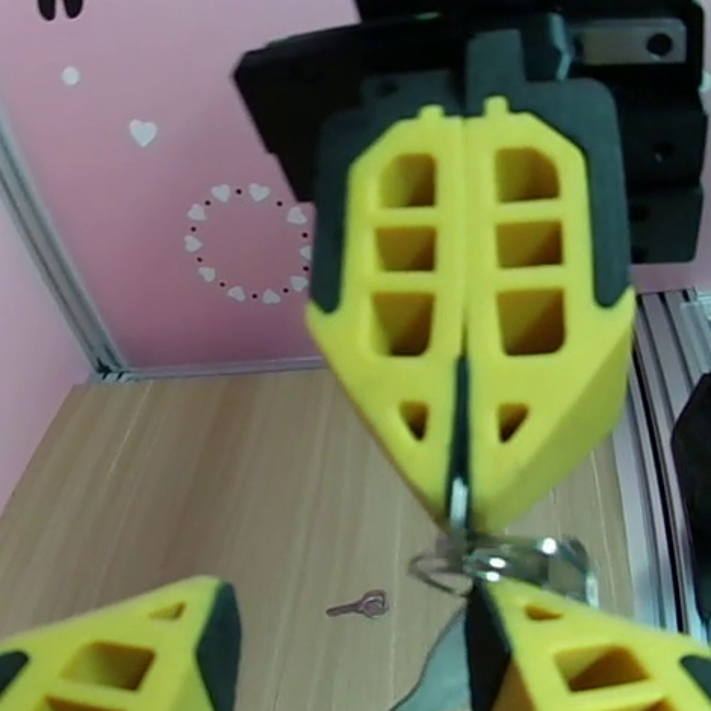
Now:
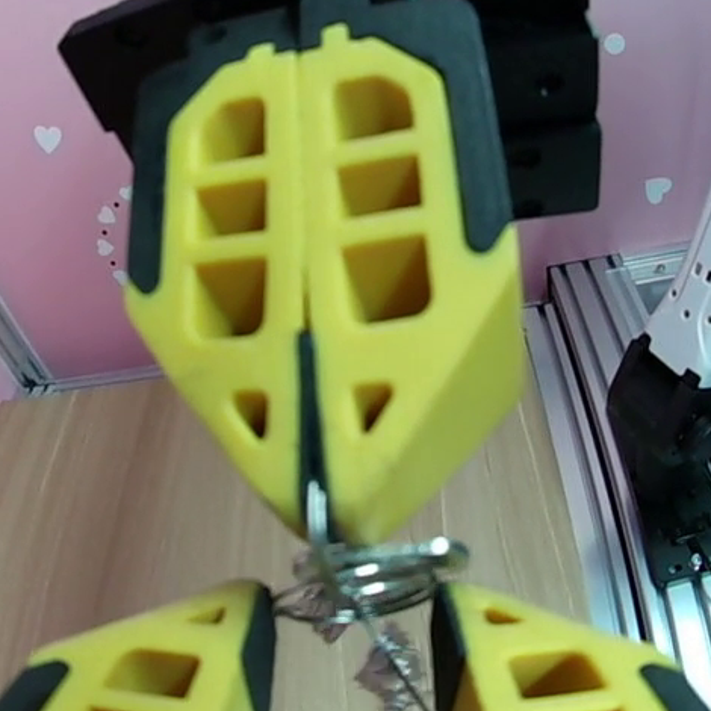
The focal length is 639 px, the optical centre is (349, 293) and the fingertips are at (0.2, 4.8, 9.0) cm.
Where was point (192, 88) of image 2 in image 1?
[371, 137]
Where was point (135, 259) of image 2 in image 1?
[318, 283]
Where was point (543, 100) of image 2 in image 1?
[657, 165]
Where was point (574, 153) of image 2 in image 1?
[678, 213]
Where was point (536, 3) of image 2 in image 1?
[657, 75]
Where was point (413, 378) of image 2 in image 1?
[545, 403]
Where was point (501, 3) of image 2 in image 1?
[627, 74]
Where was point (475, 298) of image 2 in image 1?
[598, 343]
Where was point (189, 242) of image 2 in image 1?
[367, 274]
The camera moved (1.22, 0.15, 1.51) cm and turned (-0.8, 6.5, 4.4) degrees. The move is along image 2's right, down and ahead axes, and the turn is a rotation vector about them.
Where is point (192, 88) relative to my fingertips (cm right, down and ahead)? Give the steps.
Match in image 1: (371, 137)
Lens distortion: too large to triangulate
Estimated depth: about 9.0 cm
Right of the camera: about -2.4 cm
Down from the camera: about -3.1 cm
From the fingertips = (right, down, depth) - fingertips = (-2.4, -3.1, 9.0) - (0.2, 4.8, 9.0) = (-2.6, -7.9, 0.0) cm
Between the fingers? no
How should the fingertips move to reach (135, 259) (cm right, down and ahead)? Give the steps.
Match in image 1: (318, 283)
Lens distortion: too large to triangulate
Estimated depth: about 8.3 cm
Right of the camera = (x - centre x) * depth / focal length = (135 - 349) * 8.3 / 639 = -2.8 cm
Down from the camera = (y - centre y) * depth / focal length = (259 - 293) * 8.3 / 639 = -0.4 cm
From the fingertips = (right, down, depth) - fingertips = (-2.8, -0.4, 8.3) - (0.2, 4.8, 9.0) = (-3.0, -5.2, -0.7) cm
Between the fingers? no
